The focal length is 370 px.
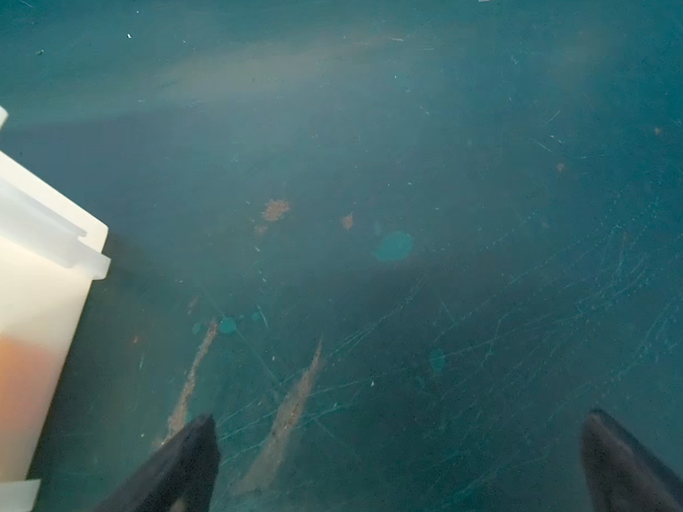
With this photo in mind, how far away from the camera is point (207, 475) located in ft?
0.336

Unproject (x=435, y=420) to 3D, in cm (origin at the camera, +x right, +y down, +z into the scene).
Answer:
(3.9, 6.1, 15.2)

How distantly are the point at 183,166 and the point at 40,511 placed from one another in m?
0.159

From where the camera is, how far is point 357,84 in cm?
23.8

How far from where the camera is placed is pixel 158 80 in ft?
0.899

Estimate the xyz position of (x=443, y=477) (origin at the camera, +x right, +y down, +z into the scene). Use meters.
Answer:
(0.039, 0.078, 0.144)

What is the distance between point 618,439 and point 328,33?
276mm

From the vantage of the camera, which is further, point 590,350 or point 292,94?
point 292,94

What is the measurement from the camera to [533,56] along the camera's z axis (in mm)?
221

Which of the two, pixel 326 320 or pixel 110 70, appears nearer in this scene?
pixel 326 320

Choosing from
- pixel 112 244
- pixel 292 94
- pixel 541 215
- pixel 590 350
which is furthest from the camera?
pixel 292 94

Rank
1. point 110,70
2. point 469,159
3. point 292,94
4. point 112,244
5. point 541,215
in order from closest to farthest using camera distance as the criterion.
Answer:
point 541,215 → point 469,159 → point 112,244 → point 292,94 → point 110,70

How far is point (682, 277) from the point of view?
0.152 metres

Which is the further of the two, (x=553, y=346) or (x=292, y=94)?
(x=292, y=94)

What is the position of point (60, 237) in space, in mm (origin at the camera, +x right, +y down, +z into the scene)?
(-123, -9, 184)

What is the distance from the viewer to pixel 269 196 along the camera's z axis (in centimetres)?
21.4

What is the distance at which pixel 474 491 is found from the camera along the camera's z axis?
140mm

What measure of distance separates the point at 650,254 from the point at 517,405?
0.306ft

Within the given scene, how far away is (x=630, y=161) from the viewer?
17.9cm

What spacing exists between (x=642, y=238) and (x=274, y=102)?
0.725ft

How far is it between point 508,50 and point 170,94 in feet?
0.752

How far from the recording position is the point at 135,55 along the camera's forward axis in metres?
0.292

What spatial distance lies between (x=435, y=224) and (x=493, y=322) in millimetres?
53
